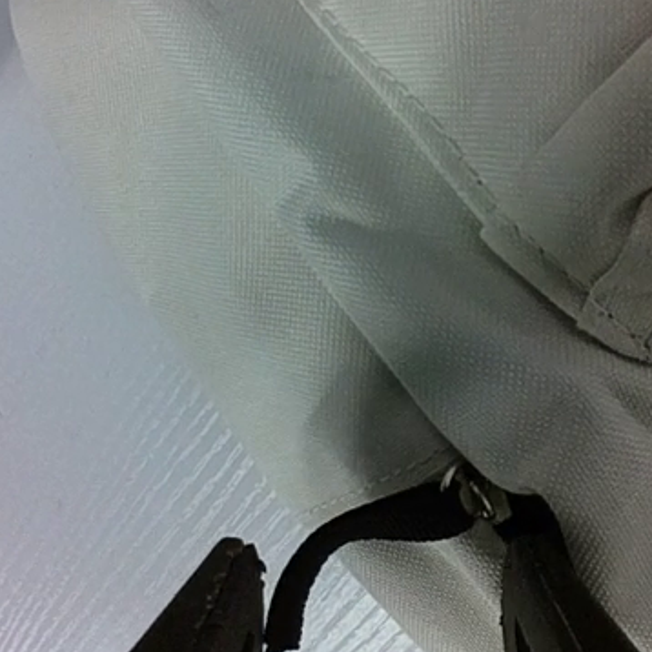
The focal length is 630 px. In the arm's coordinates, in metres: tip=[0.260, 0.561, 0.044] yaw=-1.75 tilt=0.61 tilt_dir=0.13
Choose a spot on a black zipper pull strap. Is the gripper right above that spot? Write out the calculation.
Black zipper pull strap: pixel (365, 523)
Where the gripper would land: (417, 529)
Offset right in the picture ≈ -0.010 m
Offset up in the picture ≈ 0.000 m
Picture right, in the arm's axes = (cos(yaw), sin(yaw)) = (cos(-1.75), sin(-1.75)) = (-0.178, -0.984)
Picture up, in the arm's axes = (-sin(yaw), cos(yaw)) = (0.984, -0.178)
Move = offset right * picture right + offset up * picture up = -0.010 * (-0.178, -0.984) + 0.000 * (0.984, -0.178) = (0.002, 0.010) m
Goal = tip + move = (0.260, 0.561) + (0.002, 0.010) = (0.262, 0.571) m
Distance to move = sqrt(0.002^2 + 0.010^2) = 0.010 m
Lined up (within 0.02 m)? 0.010 < 0.02, so yes
